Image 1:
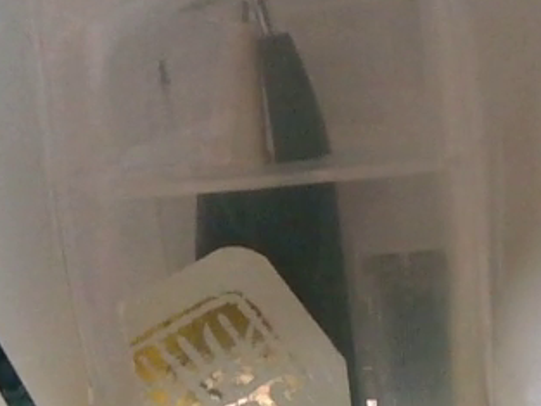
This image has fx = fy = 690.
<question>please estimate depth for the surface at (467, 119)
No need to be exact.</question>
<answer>Approximately 3 in.</answer>
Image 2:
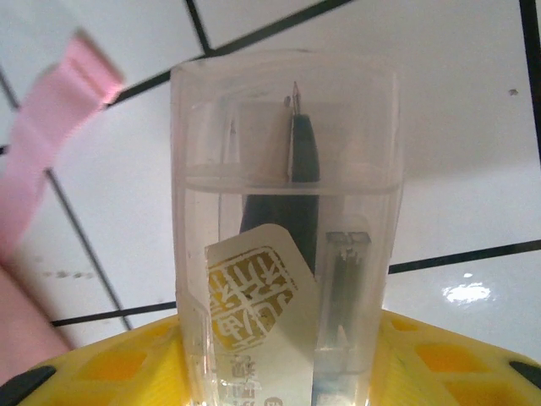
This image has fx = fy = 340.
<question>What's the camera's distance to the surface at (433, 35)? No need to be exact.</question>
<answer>Looks like 4 in.</answer>
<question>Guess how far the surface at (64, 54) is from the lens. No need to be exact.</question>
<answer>Looks like 5 in.</answer>
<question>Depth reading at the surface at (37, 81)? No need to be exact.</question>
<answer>It's roughly 6 in from the lens.</answer>
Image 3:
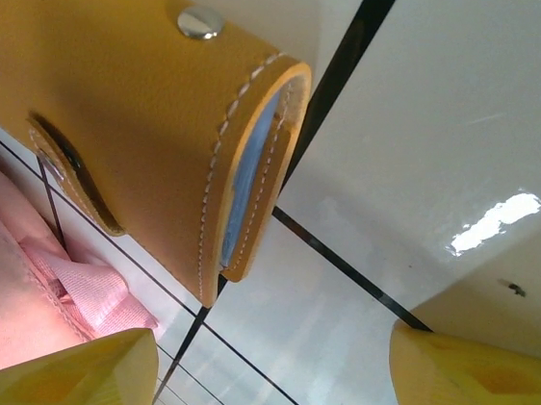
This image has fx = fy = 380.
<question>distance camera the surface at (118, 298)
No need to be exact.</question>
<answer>I'd say 8 in.</answer>
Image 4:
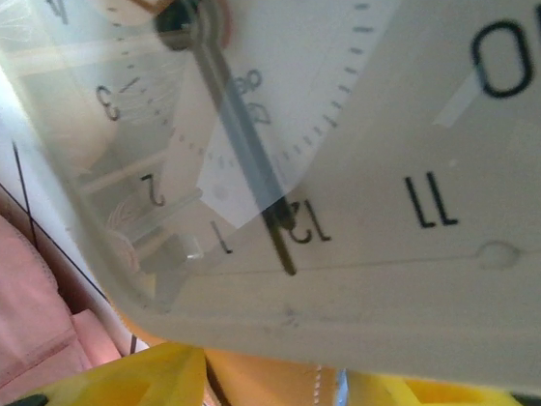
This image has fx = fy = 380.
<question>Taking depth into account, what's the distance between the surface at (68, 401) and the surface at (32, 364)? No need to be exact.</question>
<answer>Roughly 7 in in a straight line.</answer>
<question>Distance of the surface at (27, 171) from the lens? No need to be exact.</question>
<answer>That's 8 in.</answer>
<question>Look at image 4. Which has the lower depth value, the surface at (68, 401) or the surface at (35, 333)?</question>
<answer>It's the surface at (68, 401).</answer>
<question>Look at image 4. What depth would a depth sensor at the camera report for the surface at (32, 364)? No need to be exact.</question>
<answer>Looks like 8 in.</answer>
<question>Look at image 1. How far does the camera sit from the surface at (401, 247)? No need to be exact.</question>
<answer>The camera is 3 in from the surface at (401, 247).</answer>
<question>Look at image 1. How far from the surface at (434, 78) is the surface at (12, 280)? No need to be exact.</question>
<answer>Looks like 2 in.</answer>
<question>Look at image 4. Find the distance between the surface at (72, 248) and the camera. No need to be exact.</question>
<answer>8 in from the camera.</answer>
